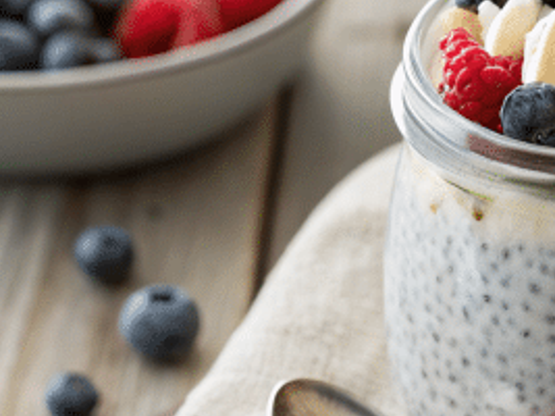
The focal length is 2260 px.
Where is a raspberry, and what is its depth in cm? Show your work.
Position in the image: (477, 80)
Edges: (450, 34), (499, 132)
Size in pixels = √((499 − 450)² + (132 − 34)²) = 110 px
Physical size ≈ 2.0 cm
Distance = focal length × physical size ÷ size in pixels = 2260 × 2.0 ÷ 110 = 41.1 cm
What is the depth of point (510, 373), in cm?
42.5
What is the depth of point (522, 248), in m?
0.413
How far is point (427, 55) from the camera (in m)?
0.440
